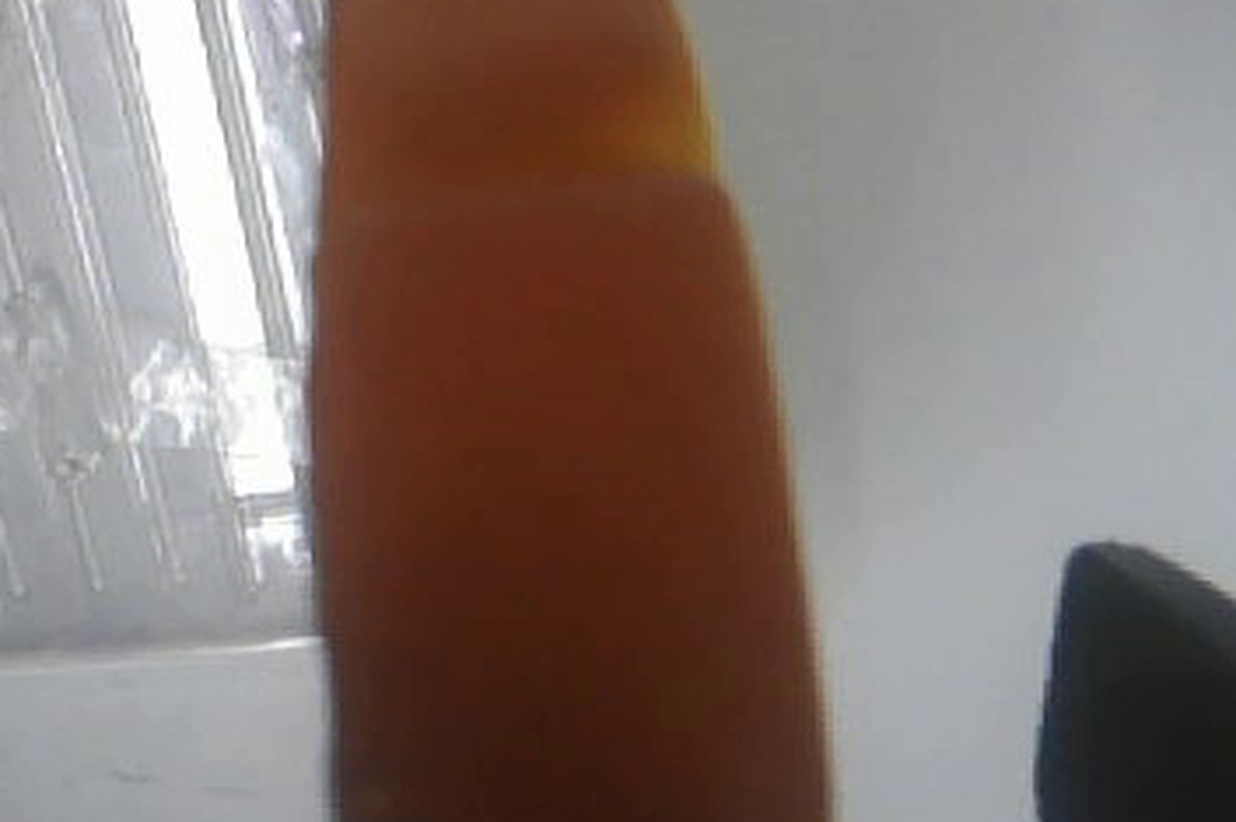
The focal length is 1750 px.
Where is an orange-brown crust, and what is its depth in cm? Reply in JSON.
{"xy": [530, 522], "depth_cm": 7.2}
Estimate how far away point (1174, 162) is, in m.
0.190
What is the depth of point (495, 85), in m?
0.087
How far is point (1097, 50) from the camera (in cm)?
18.6
